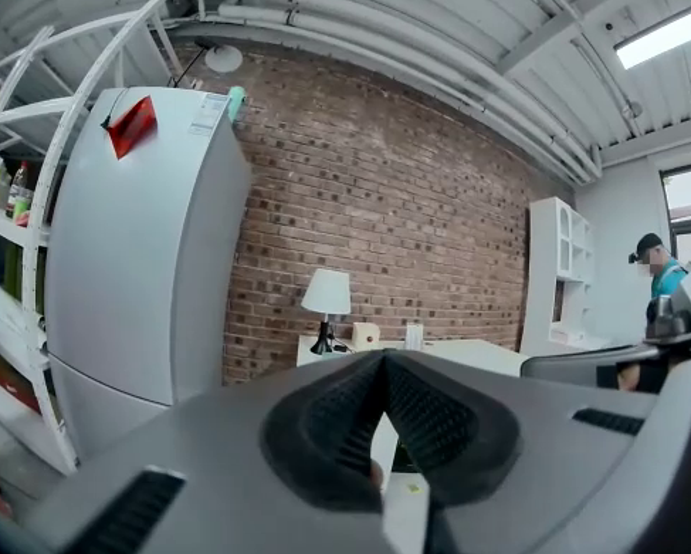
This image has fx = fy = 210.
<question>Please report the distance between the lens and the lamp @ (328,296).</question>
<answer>About 829 millimetres.</answer>
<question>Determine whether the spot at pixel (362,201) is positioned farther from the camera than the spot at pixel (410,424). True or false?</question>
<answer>True.</answer>
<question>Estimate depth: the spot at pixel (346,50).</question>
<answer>About 931 millimetres.</answer>
